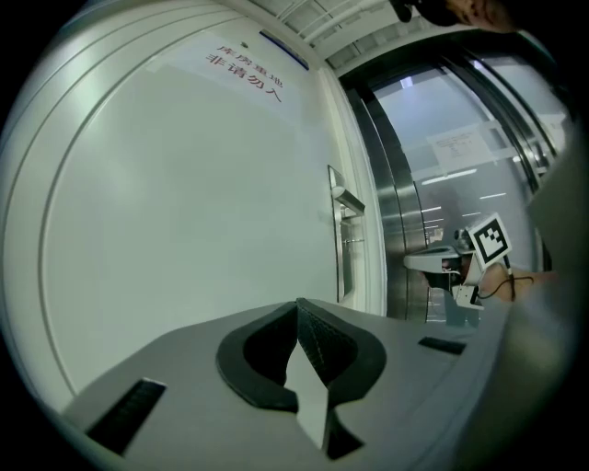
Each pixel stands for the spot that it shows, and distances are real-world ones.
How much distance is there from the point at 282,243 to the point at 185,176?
5.79 inches

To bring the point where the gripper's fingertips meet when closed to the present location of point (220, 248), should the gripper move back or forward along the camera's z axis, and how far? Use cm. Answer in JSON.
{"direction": "forward", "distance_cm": 2.8}

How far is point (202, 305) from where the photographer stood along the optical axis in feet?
0.373

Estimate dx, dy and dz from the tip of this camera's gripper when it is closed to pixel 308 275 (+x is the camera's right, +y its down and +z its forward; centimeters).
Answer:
(1.2, 1.8, 12.0)

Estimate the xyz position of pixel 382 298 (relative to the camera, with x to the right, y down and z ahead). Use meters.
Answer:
(0.259, 0.198, 0.359)

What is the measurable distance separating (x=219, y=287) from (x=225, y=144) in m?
0.176

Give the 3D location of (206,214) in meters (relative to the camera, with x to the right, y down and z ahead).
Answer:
(-0.096, -0.020, 0.131)

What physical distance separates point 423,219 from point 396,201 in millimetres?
166

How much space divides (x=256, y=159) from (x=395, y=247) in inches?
26.14

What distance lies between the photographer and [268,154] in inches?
7.98

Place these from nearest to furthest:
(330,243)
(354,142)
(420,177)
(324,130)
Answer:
(330,243)
(324,130)
(354,142)
(420,177)

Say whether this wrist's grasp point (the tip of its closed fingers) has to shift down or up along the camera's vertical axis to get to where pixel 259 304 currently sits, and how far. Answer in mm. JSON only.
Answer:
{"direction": "down", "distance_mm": 35}

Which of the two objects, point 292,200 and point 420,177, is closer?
point 292,200

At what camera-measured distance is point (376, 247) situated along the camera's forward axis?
0.379 metres

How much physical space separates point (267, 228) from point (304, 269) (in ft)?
0.306

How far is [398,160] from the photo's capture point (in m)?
0.636

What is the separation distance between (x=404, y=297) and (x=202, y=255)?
0.787 metres

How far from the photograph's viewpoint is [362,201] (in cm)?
37.9

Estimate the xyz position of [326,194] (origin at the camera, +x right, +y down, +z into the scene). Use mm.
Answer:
(67, -90, 309)

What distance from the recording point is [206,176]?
0.440 ft

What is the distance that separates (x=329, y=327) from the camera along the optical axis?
7.0cm

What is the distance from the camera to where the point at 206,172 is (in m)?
0.134

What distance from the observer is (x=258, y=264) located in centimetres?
16.7

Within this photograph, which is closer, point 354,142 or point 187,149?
point 187,149

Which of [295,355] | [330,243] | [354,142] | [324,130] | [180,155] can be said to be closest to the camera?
[180,155]

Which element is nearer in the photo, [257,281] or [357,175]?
[257,281]

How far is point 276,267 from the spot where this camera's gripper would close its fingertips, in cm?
8.5
